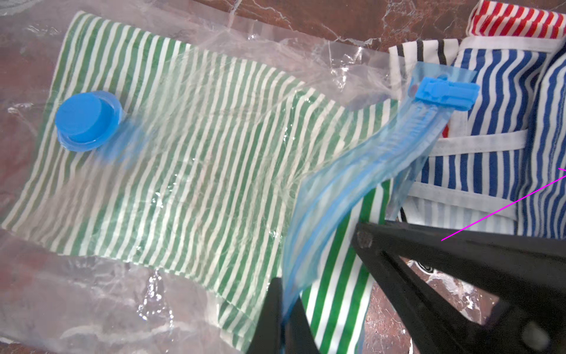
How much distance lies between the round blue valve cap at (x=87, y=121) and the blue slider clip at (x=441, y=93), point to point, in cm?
25.6
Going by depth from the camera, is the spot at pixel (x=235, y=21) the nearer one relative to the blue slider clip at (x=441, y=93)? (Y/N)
N
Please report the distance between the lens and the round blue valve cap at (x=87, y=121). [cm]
15.3
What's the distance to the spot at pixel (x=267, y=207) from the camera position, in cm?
16.9
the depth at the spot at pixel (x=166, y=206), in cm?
16.8
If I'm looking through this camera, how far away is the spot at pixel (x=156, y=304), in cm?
17.6
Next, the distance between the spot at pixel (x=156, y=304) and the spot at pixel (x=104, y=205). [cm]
9.3
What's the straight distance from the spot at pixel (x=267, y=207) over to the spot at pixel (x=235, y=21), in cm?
17.5
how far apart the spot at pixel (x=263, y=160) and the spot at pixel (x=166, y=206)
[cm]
9.0
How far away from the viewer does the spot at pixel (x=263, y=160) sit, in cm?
17.5
